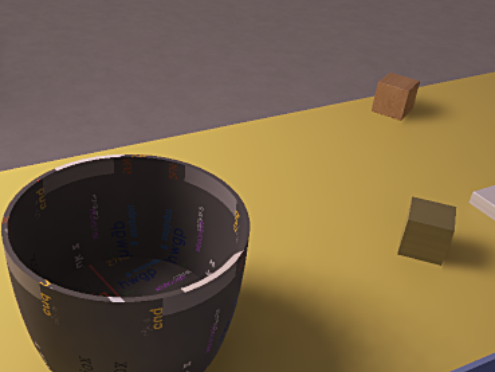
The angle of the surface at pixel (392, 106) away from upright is 0 deg.
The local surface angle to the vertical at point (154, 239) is 9 deg.
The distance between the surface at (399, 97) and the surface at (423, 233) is 17.6 centimeters.
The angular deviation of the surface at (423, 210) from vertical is 90 deg.
